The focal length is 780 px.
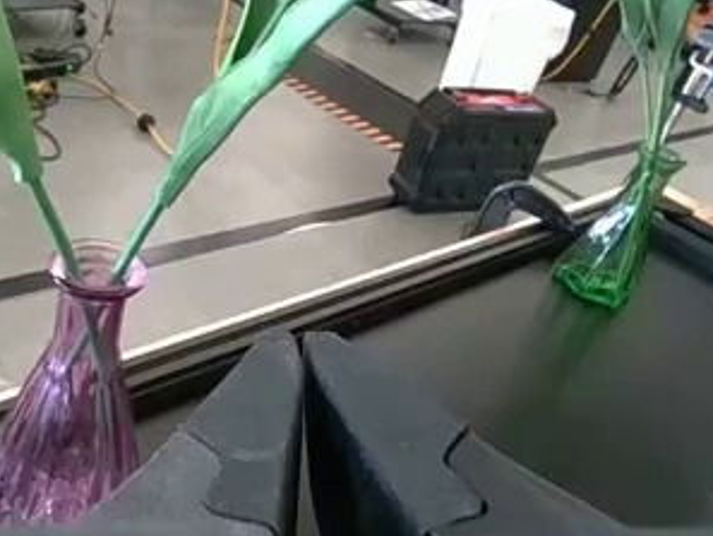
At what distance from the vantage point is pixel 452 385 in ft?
1.708

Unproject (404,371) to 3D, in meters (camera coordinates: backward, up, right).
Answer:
(-0.517, -0.066, 0.028)

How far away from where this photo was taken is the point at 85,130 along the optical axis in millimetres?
2469

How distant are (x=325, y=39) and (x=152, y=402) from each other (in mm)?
3728

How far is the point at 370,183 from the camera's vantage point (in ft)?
8.986

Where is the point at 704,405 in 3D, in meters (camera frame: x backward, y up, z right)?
(-0.595, -0.095, 0.240)

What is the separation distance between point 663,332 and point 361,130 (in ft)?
8.292

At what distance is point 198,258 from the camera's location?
2.059m

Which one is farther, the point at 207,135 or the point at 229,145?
the point at 229,145

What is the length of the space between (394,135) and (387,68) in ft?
2.578

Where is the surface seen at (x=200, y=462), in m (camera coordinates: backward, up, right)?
(-0.067, -0.017, -0.014)

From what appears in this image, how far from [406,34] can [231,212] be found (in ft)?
8.137

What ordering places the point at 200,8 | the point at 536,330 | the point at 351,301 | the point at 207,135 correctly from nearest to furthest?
1. the point at 207,135
2. the point at 351,301
3. the point at 536,330
4. the point at 200,8

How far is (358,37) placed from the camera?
13.560 feet

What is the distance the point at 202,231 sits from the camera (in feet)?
7.135

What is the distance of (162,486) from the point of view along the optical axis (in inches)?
2.44

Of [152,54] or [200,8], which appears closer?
[152,54]

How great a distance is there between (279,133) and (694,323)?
232.8cm

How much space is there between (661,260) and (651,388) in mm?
232

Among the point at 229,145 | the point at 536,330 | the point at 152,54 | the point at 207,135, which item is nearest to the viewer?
the point at 207,135

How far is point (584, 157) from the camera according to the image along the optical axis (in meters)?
3.579

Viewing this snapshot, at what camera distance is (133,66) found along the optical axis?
3.048m

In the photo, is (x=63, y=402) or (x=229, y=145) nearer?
(x=63, y=402)
